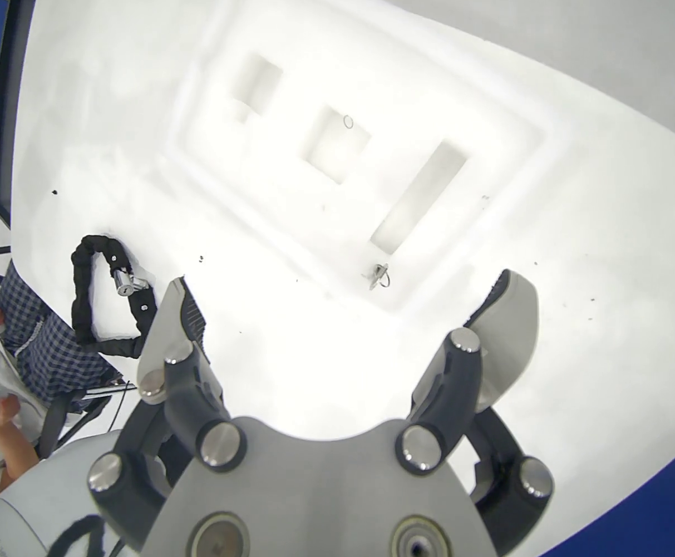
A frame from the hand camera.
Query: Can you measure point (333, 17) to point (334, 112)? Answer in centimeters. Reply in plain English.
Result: The vector from point (333, 17) to point (334, 112) has a length of 6.6 cm.
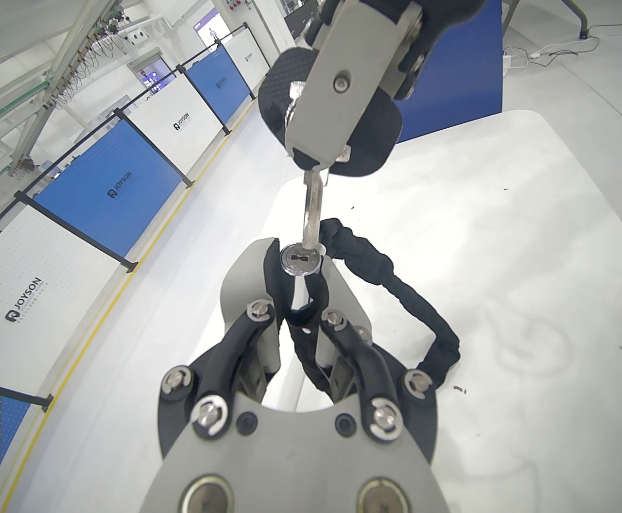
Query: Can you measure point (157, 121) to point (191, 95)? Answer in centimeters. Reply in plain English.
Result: The vector from point (157, 121) to point (191, 95) has a length of 85.4 cm.
